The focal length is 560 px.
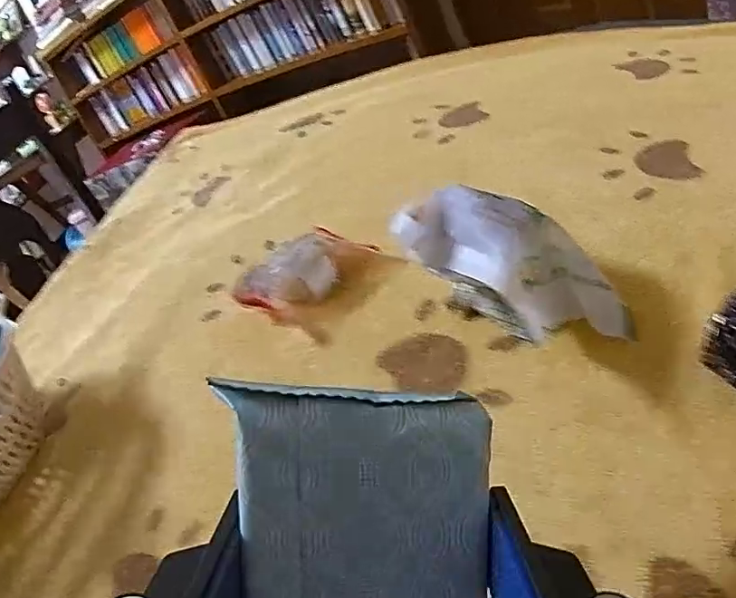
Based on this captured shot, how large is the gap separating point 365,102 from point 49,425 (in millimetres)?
371

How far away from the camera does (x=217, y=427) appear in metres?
0.252

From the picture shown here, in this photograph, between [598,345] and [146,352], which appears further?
[146,352]

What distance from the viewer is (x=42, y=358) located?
1.239 ft

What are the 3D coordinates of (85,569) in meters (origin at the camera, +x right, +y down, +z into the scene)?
(-0.134, 0.124, 0.216)

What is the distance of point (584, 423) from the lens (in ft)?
0.588

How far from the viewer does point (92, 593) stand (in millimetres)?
204

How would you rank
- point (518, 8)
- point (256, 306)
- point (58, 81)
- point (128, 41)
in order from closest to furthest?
point (256, 306), point (518, 8), point (128, 41), point (58, 81)

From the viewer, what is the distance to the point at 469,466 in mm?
106

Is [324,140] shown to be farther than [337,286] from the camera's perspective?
Yes

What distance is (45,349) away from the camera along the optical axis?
1.261 feet

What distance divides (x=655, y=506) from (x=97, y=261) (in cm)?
45.8

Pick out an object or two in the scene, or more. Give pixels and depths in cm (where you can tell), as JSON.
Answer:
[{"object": "white packet", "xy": [511, 268], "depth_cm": 17.8}, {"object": "red-edged clear wrapper", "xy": [292, 278]}]

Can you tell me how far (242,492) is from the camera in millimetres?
99

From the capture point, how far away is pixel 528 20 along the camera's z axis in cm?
150.3

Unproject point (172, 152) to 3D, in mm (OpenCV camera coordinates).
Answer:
(-217, -167, 585)

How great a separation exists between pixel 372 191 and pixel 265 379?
0.496 feet

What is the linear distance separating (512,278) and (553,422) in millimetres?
53
